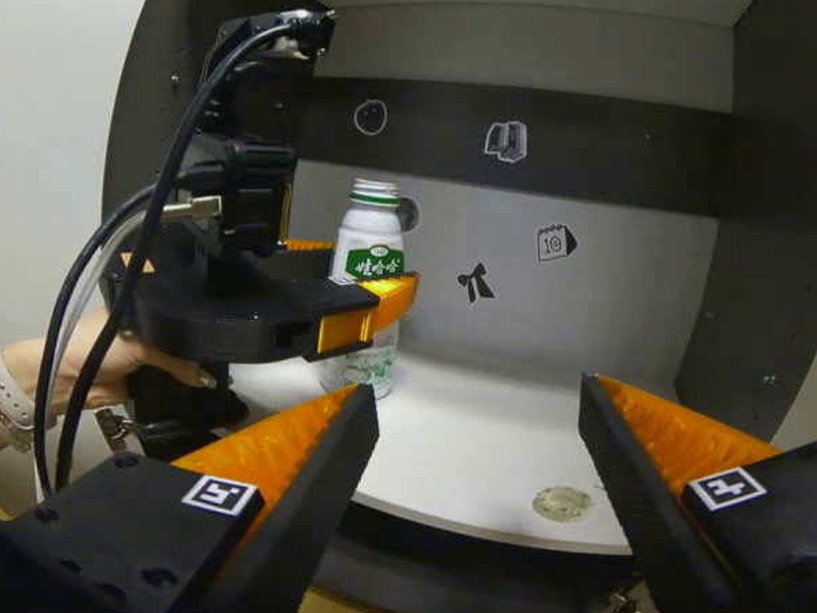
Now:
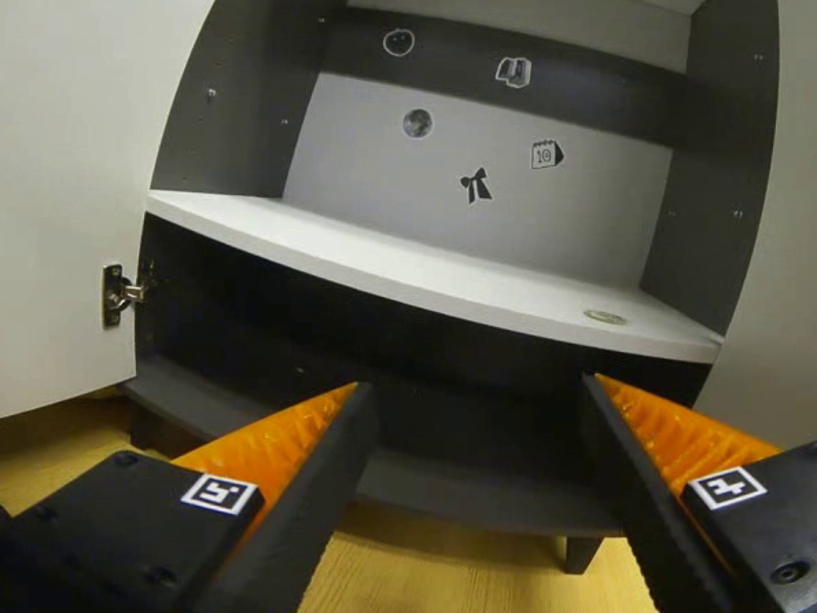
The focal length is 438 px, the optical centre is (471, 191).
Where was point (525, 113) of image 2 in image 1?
[525, 192]
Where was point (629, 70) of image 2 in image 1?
[657, 120]
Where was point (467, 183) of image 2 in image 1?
[465, 281]
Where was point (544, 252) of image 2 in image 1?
[561, 356]
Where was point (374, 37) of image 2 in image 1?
[344, 114]
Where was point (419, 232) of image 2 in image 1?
[420, 334]
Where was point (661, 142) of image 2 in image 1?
[701, 211]
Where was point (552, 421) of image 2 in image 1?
hidden
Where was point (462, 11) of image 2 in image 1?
[436, 66]
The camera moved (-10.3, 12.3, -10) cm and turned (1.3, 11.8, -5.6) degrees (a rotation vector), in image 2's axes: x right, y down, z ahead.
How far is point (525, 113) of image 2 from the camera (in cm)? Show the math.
Match in image 1: (525, 192)
Lens distortion: too large to triangulate
Depth by eye: about 53.2 cm
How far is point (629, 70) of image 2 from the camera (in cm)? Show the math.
Match in image 1: (657, 120)
Lens distortion: too large to triangulate
Depth by eye: about 52.4 cm
